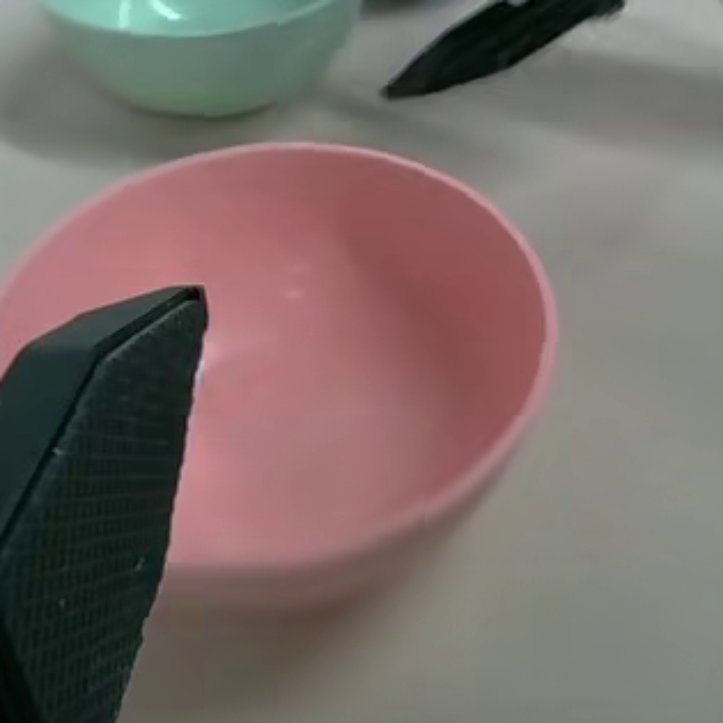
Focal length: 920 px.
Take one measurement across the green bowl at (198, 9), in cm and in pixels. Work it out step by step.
True size: about 11.8 cm
Edges: (44, 9), (359, 9)
Size in the image = 359 - 44 = 315 px
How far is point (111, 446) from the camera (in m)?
0.07
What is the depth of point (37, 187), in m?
0.34
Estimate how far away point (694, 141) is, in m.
0.36
